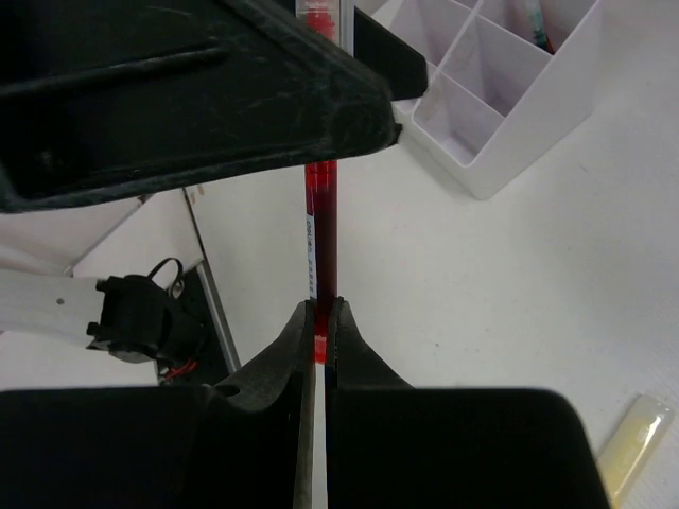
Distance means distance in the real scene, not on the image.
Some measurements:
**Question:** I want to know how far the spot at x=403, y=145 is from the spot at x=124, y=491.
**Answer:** 501 millimetres

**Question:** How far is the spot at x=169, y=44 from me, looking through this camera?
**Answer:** 80 millimetres

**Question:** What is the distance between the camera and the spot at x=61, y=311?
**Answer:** 398 millimetres

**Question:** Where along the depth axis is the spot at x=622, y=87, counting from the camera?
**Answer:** 396 millimetres

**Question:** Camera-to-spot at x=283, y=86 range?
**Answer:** 80 millimetres

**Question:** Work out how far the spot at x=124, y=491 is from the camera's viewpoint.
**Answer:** 29 millimetres

